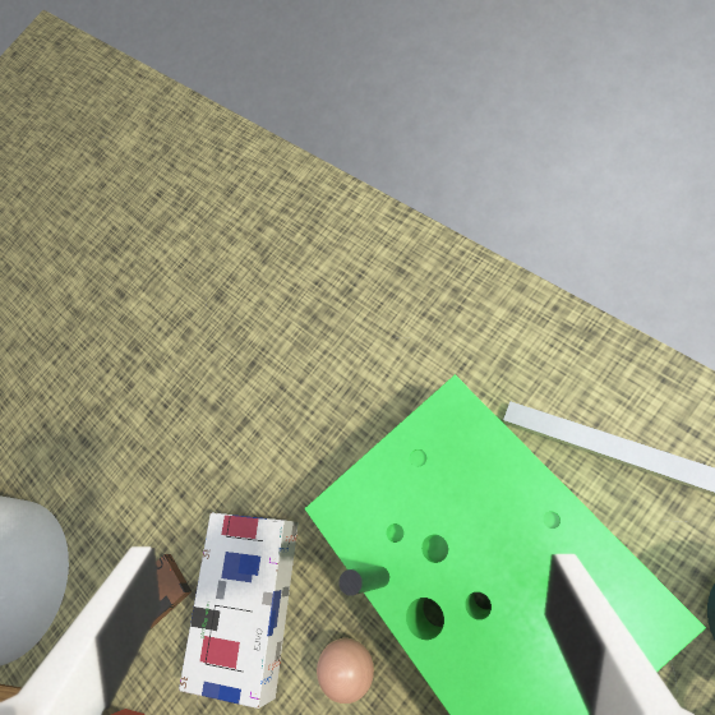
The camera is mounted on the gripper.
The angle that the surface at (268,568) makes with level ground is 0°.
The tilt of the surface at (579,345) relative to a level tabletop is 0°.
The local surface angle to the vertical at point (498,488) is 90°.
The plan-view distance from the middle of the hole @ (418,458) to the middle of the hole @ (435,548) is 6 centimeters.
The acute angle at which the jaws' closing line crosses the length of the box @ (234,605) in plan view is 85°.
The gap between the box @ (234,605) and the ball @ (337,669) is 4 centimeters.
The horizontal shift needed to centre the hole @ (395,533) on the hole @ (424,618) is 5 centimeters.
